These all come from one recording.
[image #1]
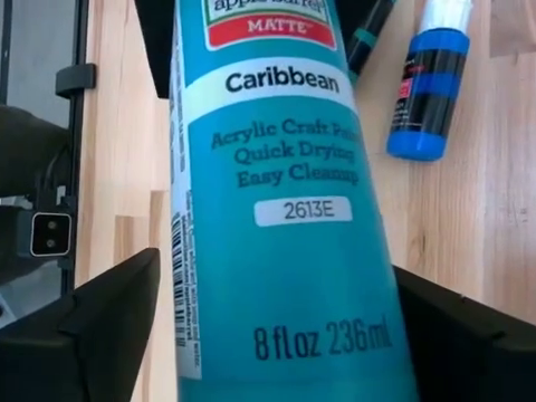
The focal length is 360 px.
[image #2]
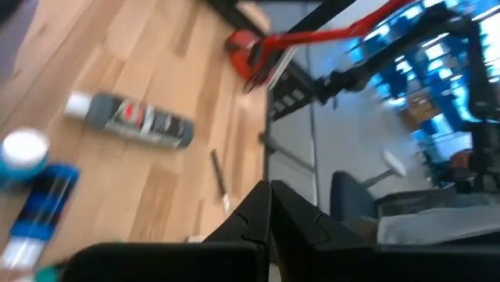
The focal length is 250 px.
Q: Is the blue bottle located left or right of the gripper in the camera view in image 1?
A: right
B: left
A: A
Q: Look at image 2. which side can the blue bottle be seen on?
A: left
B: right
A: A
